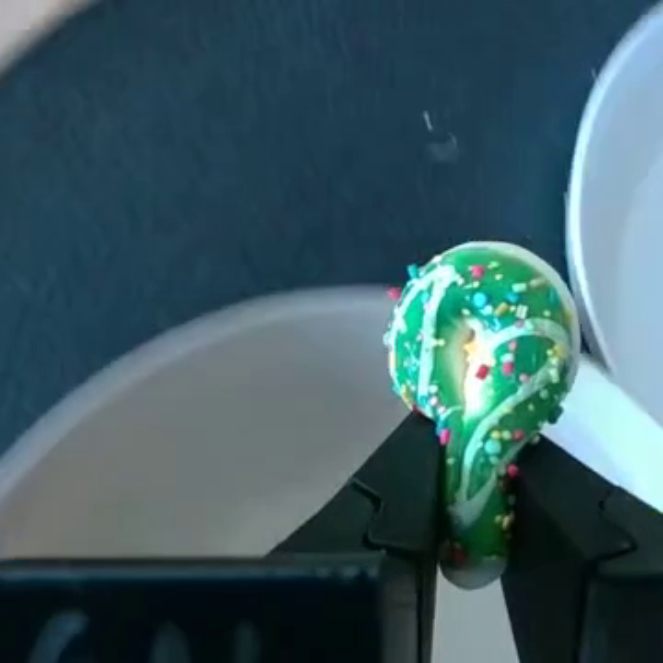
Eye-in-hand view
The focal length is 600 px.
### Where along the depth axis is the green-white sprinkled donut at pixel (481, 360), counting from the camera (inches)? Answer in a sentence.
I'd estimate 3.3 inches.

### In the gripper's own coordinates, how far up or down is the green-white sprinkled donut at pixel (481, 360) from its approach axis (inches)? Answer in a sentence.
The green-white sprinkled donut at pixel (481, 360) is 0.9 inches up.

